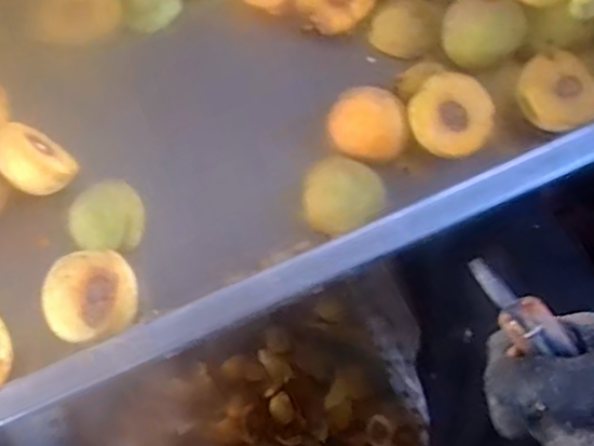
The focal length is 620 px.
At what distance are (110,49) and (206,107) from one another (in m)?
0.092

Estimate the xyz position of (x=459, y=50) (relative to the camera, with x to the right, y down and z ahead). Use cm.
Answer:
(12.5, -13.5, 49.4)

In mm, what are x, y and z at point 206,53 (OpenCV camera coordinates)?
(-76, -143, 508)

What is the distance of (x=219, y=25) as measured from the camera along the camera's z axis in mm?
512

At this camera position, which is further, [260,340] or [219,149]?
[260,340]

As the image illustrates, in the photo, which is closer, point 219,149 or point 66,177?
point 66,177

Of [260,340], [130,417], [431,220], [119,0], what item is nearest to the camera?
[431,220]

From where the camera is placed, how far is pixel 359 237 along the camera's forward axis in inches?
16.79

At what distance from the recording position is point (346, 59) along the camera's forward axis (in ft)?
1.682

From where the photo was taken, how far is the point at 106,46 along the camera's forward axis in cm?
48.2

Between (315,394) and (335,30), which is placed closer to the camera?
(335,30)

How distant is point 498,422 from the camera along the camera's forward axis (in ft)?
1.080

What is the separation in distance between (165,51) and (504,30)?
0.264m

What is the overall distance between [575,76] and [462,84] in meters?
0.089

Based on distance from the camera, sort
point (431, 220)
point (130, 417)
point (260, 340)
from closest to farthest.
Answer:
point (431, 220) → point (130, 417) → point (260, 340)

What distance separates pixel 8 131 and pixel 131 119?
105mm

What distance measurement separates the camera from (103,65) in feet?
1.582

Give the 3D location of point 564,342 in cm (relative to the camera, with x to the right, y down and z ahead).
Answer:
(12.4, 5.5, 32.1)

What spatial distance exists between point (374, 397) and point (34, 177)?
1.454 ft

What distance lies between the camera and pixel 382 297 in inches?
24.45

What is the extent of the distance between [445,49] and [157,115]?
0.781 ft

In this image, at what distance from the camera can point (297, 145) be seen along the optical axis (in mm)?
500

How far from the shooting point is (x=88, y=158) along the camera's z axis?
0.486m
